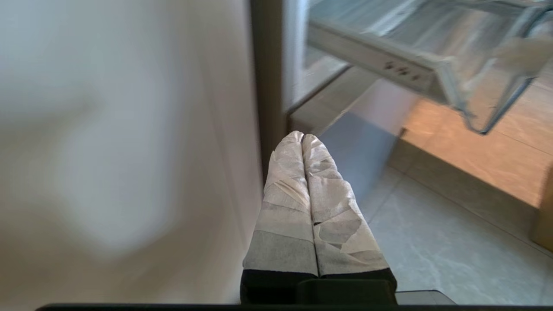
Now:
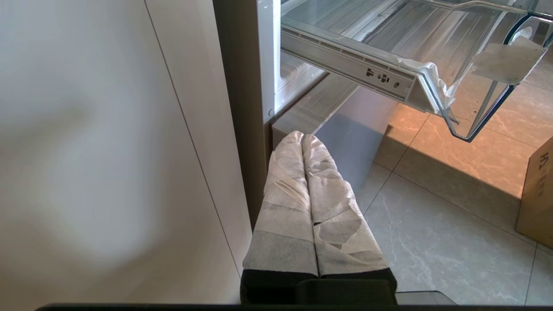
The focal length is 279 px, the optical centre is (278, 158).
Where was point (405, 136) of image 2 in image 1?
[419, 140]
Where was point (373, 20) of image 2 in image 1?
[393, 17]
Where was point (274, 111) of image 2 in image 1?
[293, 102]
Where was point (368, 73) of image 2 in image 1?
[388, 66]
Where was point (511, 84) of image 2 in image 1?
[529, 77]
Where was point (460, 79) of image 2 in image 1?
[479, 74]
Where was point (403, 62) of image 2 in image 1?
[423, 56]
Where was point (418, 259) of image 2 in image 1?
[428, 262]
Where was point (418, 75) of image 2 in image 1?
[437, 68]
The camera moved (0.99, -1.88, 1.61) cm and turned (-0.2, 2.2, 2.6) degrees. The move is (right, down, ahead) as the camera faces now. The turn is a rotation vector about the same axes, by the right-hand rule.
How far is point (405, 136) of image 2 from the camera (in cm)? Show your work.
In image 1: (419, 140)
Lens distortion: small
Without the rotation = (419, 140) rotated by (0.2, -2.2, -2.6) degrees = (405, 133)
Parallax in y = 133 − 136 = -3 px, too small to triangulate
Depth by eye ≈ 140.0 cm
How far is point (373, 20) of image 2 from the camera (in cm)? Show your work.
In image 1: (393, 17)
Lens distortion: small
Without the rotation = (393, 17) rotated by (0.2, -2.2, -2.6) degrees = (374, 13)
Parallax in y = 13 − 20 = -7 px, too small to triangulate
Depth by eye ≈ 47.6 cm
